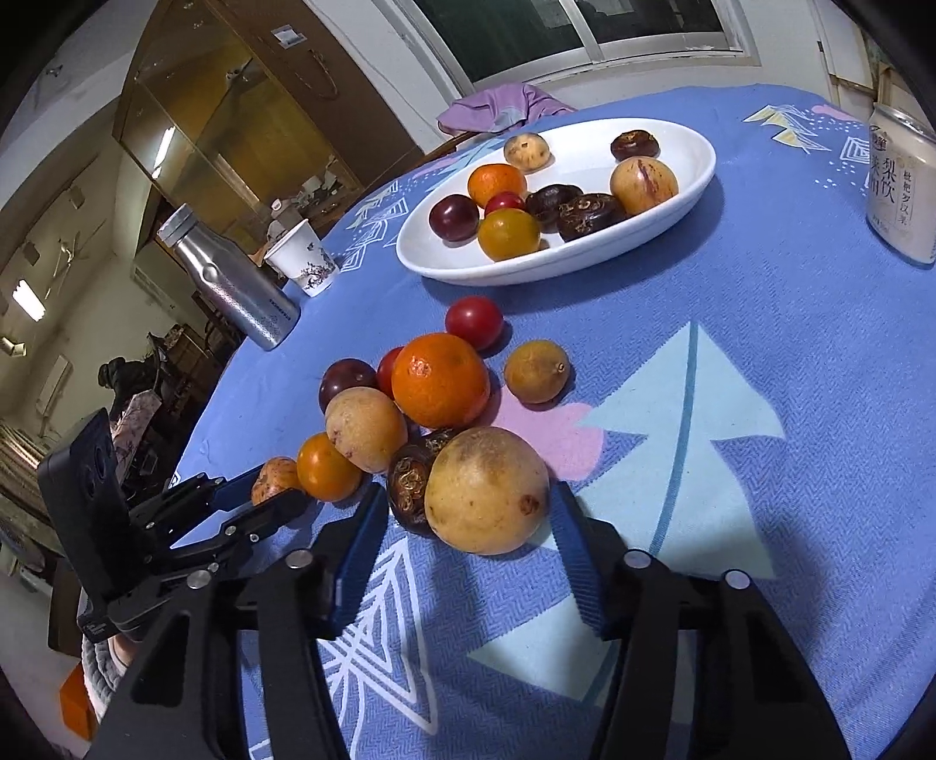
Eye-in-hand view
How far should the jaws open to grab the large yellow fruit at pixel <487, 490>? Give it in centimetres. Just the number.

4.1

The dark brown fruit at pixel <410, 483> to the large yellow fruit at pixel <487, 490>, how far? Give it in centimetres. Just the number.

5.1

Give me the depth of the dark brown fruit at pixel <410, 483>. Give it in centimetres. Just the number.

14.9

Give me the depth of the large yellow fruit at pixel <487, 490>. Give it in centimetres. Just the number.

10.9

